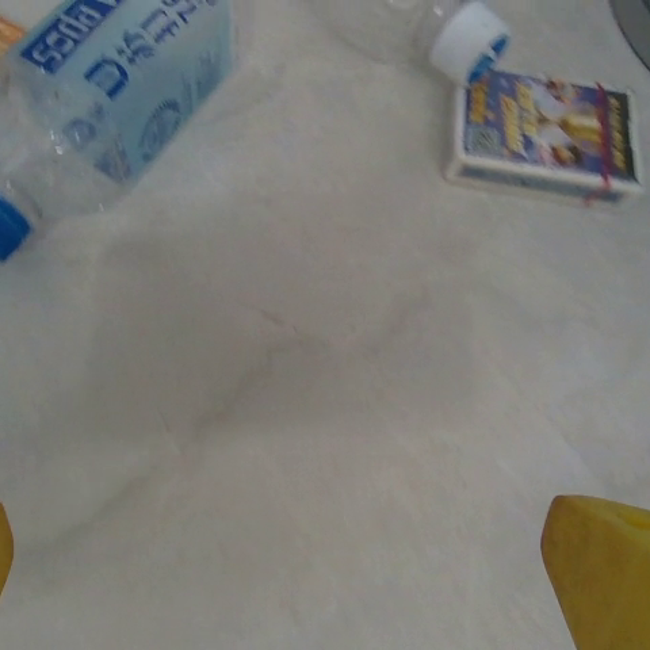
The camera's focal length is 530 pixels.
Does the width of the small printed box at column 536, row 136 exceed 4in? no
Of the small printed box at column 536, row 136 and the bottle at column 81, row 104, which is a longer way from the camera? the small printed box
What would a ruler say the small printed box at column 536, row 136 is, lengthwise (inches)? 3.4in
How far do you reckon the bottle at column 81, row 104 is from the small printed box at column 536, row 136 (inches)? 7.9in
